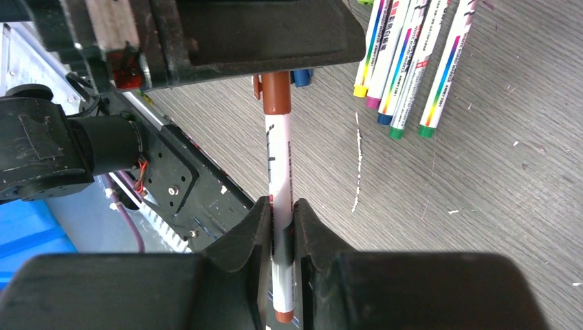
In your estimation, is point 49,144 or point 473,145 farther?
point 49,144

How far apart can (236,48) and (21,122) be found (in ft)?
0.790

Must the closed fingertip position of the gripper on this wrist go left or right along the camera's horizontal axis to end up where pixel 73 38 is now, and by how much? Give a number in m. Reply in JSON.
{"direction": "left", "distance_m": 0.034}

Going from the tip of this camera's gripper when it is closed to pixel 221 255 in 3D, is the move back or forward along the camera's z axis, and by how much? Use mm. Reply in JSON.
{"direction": "back", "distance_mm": 72}

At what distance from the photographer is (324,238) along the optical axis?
3.59 inches

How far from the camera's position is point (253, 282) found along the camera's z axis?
72mm

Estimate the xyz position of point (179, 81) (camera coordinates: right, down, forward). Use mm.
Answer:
(-26, -21, 72)

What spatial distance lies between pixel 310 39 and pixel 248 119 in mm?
174

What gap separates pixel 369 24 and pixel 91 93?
345 millimetres

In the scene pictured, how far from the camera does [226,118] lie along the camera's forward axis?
28.4 centimetres

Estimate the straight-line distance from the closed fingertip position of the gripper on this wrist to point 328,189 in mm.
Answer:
107

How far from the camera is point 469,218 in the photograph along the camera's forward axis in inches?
8.00

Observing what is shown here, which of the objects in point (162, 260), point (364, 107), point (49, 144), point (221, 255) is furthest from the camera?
point (49, 144)

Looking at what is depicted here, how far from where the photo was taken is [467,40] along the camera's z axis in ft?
0.594

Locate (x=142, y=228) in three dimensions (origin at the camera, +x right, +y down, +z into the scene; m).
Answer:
(-0.190, 0.078, 0.387)

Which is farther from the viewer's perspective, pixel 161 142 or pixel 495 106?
pixel 161 142

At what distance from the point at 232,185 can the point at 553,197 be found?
0.823 ft

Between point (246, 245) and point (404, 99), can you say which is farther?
point (404, 99)

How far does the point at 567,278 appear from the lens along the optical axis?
18.4 cm

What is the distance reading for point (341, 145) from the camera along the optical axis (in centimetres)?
23.5

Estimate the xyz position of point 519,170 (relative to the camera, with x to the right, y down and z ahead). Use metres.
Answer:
(0.144, 0.001, 0.183)

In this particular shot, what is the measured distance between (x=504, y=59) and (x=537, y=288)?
149 mm

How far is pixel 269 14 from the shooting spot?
95mm

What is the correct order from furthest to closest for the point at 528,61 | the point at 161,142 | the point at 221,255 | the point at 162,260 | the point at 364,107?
1. the point at 161,142
2. the point at 364,107
3. the point at 528,61
4. the point at 221,255
5. the point at 162,260

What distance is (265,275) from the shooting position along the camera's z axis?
0.106 metres

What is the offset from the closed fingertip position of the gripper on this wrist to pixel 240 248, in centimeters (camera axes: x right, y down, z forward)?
(-1.0, 0.4, -6.7)
